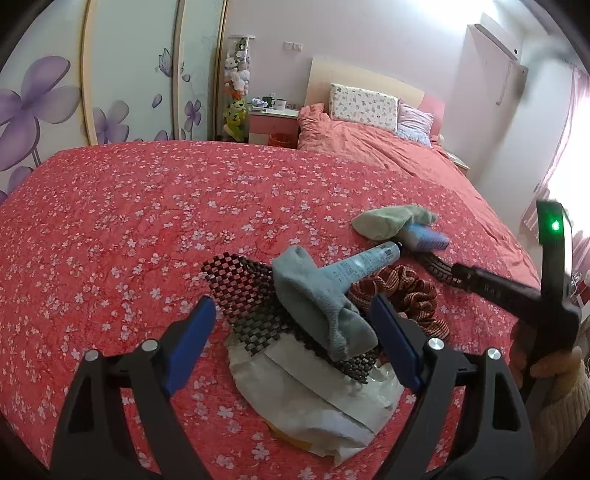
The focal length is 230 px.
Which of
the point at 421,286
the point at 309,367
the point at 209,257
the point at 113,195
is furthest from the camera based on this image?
the point at 113,195

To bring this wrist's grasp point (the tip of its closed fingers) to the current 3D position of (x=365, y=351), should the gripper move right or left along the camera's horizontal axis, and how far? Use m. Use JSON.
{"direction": "right", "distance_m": 0.041}

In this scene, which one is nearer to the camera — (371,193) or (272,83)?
(371,193)

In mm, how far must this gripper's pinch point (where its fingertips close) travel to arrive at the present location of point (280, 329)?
26

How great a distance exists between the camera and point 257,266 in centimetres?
15.9

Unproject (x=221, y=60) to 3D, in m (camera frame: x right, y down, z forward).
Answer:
(-0.657, -1.636, 1.474)

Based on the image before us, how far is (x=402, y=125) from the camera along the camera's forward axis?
1.761m

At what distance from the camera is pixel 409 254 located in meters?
0.258

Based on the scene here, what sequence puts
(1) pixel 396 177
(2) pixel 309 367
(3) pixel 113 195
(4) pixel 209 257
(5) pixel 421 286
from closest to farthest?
(2) pixel 309 367 < (5) pixel 421 286 < (4) pixel 209 257 < (3) pixel 113 195 < (1) pixel 396 177

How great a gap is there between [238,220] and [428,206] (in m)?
0.332

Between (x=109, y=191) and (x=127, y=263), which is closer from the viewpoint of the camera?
(x=127, y=263)

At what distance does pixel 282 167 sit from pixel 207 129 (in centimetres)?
192.2

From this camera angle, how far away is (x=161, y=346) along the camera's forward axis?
0.068 metres

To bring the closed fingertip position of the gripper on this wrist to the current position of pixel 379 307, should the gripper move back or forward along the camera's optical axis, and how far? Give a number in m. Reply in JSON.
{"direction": "back", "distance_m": 0.028}

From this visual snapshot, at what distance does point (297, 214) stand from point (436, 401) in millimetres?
247

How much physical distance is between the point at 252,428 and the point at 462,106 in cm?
301.5

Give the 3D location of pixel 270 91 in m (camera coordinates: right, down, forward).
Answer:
(-0.229, -1.417, 1.798)

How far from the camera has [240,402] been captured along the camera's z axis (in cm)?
12.2

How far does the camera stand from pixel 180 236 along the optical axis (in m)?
0.217

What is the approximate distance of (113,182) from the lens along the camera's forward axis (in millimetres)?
269

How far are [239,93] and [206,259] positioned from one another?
6.601ft

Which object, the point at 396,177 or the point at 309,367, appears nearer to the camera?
the point at 309,367

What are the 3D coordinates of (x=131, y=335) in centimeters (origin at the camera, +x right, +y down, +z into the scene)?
(-13.0, 7.4, 13.5)

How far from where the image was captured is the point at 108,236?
0.645 ft

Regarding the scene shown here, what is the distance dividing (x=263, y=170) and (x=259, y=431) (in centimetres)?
33.6

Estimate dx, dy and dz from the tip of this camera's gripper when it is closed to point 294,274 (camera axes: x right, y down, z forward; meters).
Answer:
(0.001, -0.013, 0.019)

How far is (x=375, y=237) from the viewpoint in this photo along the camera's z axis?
0.811 feet
